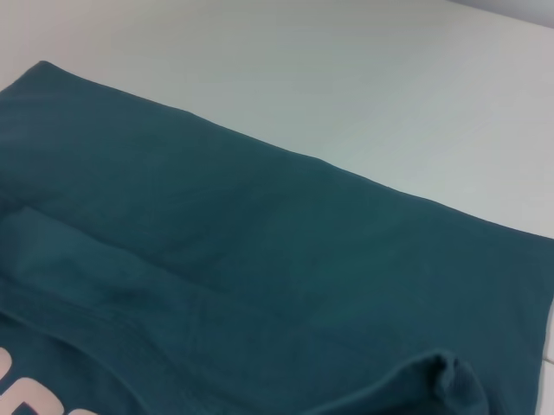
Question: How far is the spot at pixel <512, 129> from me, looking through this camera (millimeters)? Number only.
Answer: 532

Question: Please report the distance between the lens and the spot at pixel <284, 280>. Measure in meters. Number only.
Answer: 0.363

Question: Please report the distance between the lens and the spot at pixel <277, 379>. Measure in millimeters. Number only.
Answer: 307

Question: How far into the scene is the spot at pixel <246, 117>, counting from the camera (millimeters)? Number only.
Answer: 512

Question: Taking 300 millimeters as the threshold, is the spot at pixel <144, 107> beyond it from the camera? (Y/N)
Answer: Y

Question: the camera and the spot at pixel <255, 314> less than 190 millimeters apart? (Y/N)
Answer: N

